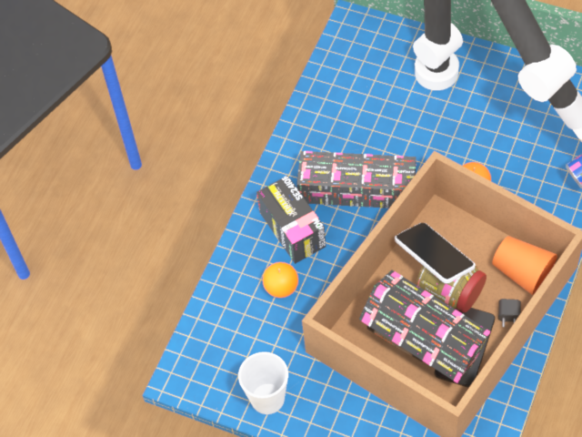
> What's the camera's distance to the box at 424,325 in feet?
7.2 feet
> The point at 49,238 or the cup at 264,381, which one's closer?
the cup at 264,381
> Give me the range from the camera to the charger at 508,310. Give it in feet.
7.6 feet
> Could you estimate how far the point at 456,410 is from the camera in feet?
7.0 feet
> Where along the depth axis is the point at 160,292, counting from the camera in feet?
10.2 feet
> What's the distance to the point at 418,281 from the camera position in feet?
7.6 feet
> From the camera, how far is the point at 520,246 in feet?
7.6 feet
